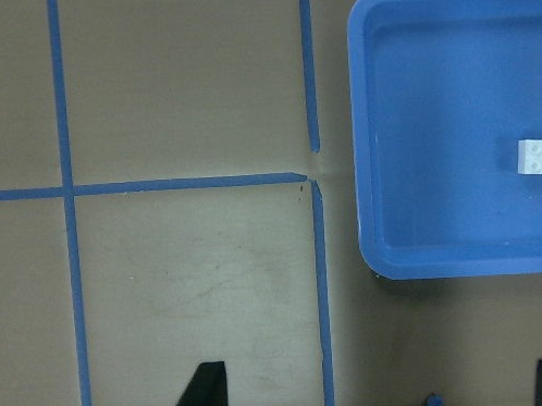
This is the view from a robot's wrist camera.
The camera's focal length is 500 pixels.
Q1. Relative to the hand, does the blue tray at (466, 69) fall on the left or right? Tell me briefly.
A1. From what I can see, right.

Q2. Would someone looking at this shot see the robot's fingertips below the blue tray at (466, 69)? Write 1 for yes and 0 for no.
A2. 1.

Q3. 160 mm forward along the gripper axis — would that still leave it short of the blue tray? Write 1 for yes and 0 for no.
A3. 1

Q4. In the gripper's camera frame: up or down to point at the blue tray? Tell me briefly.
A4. Up in the wrist-cam view.

